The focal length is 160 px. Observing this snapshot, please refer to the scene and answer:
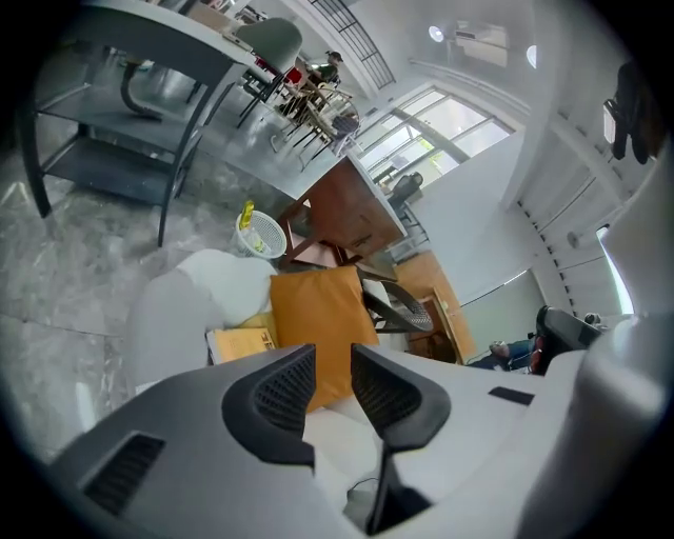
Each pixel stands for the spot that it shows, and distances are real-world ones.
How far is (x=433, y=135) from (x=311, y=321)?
17.724 ft

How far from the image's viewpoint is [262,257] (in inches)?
26.42

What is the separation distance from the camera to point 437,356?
78.04 inches

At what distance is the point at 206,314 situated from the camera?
1.091 ft

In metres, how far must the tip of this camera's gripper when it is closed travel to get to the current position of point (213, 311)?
0.430

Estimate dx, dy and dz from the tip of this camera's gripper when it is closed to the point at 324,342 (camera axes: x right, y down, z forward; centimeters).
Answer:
(-4.1, 20.0, 40.2)

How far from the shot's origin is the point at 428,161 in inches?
129.75

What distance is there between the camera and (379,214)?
0.842 metres

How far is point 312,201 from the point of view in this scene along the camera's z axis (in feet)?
3.105

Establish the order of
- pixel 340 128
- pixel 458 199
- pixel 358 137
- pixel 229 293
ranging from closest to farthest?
pixel 229 293
pixel 340 128
pixel 458 199
pixel 358 137

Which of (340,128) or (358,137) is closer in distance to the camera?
(340,128)

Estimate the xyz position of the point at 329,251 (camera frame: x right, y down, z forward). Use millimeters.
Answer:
(-52, -155, 1459)

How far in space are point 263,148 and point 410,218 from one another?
239.6 centimetres

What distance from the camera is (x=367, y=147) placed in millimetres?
4378

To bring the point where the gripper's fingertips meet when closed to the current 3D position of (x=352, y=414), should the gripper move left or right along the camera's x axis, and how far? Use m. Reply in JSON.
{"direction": "right", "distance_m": 0.055}

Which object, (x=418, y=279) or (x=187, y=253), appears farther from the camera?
(x=418, y=279)

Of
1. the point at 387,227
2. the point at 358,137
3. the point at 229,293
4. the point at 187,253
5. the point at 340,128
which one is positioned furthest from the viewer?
the point at 358,137

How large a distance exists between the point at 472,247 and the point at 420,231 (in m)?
1.074

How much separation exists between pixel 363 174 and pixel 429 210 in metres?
2.956

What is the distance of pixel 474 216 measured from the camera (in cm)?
240.7

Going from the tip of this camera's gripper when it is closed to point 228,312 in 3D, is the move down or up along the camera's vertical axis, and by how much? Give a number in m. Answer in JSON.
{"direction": "down", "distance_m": 0.085}

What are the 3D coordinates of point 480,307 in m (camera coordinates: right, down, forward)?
(2.605, 0.717, 2.230)

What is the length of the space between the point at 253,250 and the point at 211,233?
0.382 metres

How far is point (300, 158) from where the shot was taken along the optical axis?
161.0 centimetres

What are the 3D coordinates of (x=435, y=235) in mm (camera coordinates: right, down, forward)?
(1985, -645, 2824)

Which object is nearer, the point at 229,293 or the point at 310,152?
the point at 229,293

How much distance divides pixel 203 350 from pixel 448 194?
13.102ft
